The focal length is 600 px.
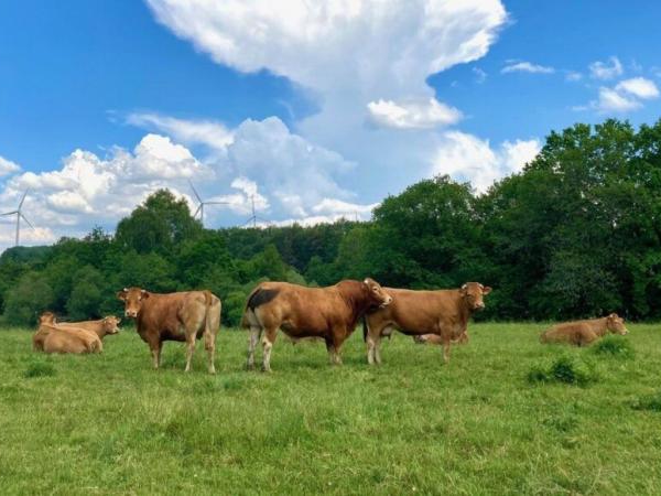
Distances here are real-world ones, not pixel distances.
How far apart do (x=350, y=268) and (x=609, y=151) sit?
115ft

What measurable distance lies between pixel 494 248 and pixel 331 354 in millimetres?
47227

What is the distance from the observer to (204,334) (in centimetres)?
1460

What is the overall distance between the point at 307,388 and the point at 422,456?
461cm

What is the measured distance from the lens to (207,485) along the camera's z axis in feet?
19.3

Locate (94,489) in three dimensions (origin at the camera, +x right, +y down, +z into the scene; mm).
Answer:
(-2256, 2309, 5662)

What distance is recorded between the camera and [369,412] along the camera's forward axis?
27.9ft

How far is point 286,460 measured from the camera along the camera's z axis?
658 cm

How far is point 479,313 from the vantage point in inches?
2067

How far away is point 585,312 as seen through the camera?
4788 centimetres

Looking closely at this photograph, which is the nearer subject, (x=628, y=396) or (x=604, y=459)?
(x=604, y=459)

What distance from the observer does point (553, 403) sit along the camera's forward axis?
30.6 feet

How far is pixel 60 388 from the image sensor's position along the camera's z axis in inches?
437

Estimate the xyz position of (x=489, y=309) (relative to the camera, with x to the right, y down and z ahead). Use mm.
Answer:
(13903, 5354, 52753)

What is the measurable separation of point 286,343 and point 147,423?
11215 millimetres

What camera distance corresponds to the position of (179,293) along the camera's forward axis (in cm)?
1537

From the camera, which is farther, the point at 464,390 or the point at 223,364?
the point at 223,364

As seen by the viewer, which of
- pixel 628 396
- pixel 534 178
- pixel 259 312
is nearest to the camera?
pixel 628 396

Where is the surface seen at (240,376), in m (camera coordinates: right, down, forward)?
(-1.78, 2.55, 11.83)

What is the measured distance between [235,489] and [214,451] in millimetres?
1286

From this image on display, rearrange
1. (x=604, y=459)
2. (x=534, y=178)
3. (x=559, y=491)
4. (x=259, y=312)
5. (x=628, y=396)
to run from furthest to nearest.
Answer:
(x=534, y=178) → (x=259, y=312) → (x=628, y=396) → (x=604, y=459) → (x=559, y=491)

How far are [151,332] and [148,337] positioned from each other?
223 millimetres

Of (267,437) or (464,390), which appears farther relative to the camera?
(464,390)
